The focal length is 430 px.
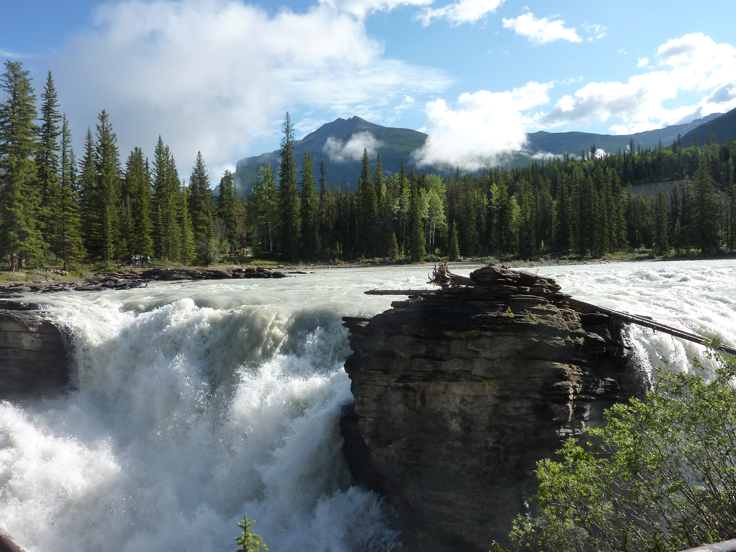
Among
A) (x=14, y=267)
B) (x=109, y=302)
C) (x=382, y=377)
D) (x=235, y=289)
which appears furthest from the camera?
(x=14, y=267)

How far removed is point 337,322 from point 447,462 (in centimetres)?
642

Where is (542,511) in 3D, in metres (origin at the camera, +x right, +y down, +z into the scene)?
(2.42, 3.26, 5.96)

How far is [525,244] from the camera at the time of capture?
77.2m

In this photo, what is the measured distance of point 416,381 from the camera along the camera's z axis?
404 inches

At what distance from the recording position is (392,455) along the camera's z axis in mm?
10695

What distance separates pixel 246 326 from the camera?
51.5ft

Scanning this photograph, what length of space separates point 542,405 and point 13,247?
4546 cm

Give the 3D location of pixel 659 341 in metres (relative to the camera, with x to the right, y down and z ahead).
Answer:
(7.34, 1.65, 10.87)

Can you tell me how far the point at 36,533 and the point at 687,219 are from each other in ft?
290

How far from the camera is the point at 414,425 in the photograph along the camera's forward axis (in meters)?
10.5

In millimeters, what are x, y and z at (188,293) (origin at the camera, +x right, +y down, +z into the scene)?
(-10088, 983, 24266)

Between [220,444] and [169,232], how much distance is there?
53516mm

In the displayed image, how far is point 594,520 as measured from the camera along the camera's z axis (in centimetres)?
566

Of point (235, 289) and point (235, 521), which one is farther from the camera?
point (235, 289)

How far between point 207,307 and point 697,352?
16.8 m

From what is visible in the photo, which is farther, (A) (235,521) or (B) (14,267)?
(B) (14,267)

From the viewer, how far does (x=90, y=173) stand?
219ft

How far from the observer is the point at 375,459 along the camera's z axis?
1096 cm

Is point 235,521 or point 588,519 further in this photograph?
point 235,521

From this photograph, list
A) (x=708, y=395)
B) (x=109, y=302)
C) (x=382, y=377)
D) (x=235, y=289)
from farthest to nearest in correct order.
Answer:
(x=235, y=289) > (x=109, y=302) > (x=382, y=377) > (x=708, y=395)

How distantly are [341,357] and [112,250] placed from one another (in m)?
49.8

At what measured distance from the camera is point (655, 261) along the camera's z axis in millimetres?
58219
